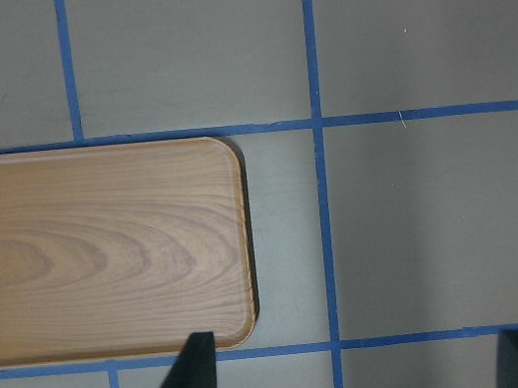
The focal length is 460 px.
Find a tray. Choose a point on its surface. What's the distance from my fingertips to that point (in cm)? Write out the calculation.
Where the fingertips would meet: pixel (352, 341), depth: about 16.0 cm
Tray: pixel (115, 245), depth: about 48.2 cm
Forward = object depth - fingertip depth = 48.2 - 16.0 = 32.2 cm
Right of the fingertips: about -22.5 cm
Down from the fingertips: about 1.7 cm
Distance = sqrt(forward^2 + right^2 + down^2) = sqrt(32.2^2 + (-22.5)^2 + 1.7^2) = 39.3 cm
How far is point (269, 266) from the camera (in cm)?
48.9
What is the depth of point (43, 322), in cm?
49.0
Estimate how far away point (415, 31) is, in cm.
46.5
